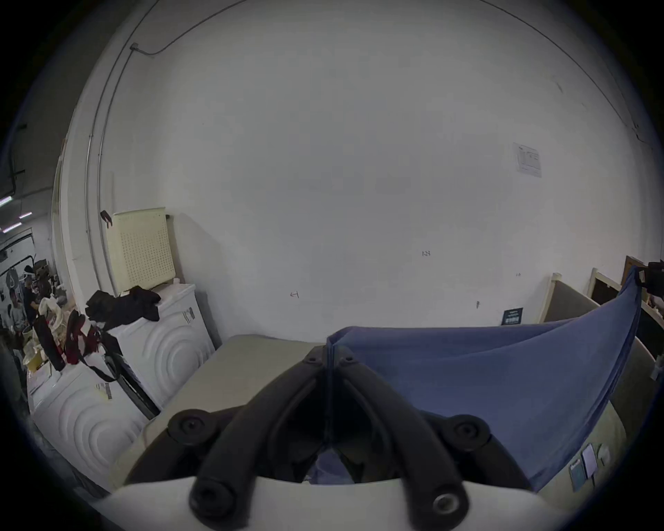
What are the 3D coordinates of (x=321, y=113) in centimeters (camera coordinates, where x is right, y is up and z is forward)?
(-4.7, 68.8, 70.9)

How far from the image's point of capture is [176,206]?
0.942 meters

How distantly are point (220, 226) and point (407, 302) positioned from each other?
1050 mm

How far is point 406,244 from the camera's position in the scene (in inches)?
32.49

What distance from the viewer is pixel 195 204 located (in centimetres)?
92.3

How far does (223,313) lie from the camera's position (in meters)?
1.099

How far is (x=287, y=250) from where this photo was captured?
3.010ft

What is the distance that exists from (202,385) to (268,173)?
102.4 centimetres

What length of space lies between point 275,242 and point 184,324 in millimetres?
682

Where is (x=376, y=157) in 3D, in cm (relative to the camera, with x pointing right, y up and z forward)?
(18.8, 46.6, 74.0)

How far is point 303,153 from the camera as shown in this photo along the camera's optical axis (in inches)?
30.61

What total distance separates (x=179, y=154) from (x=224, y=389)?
4.377 feet

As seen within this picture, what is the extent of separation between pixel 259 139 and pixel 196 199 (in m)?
0.507

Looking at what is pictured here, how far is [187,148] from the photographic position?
830mm

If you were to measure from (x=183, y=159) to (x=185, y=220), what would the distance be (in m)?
0.389

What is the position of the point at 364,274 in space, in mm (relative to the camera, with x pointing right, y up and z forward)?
(148, -36, 891)

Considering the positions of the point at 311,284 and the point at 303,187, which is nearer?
the point at 303,187

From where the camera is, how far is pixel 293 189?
2.731 feet

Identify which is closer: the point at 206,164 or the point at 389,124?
the point at 389,124

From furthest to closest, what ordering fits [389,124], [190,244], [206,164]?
[190,244] > [206,164] > [389,124]

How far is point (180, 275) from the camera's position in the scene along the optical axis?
1068 millimetres

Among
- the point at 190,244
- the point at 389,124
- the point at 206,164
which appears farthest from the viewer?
the point at 190,244
